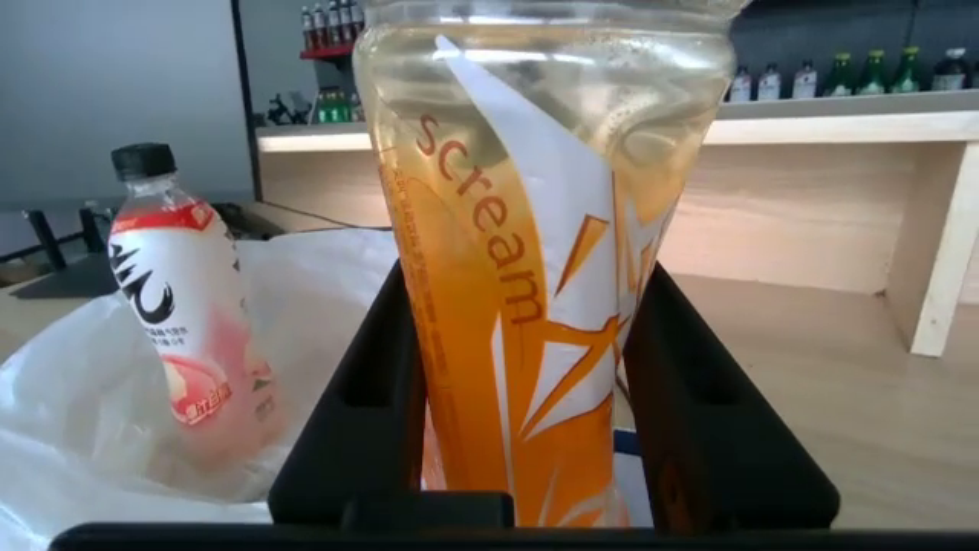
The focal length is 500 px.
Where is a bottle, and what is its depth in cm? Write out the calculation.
Position in the image: (175, 265)
Edges: (127, 147), (255, 452)
Size in the image = sqrt((255 - 127)^2 + (452 - 147)^2) = 331 px
Real size: about 21.1 cm
Distance = focal length * real size / size in the image = 500 * 21.1 / 331 = 31.9 cm
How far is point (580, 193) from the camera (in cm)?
7.3
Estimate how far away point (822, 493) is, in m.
0.065
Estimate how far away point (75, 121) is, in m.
0.656
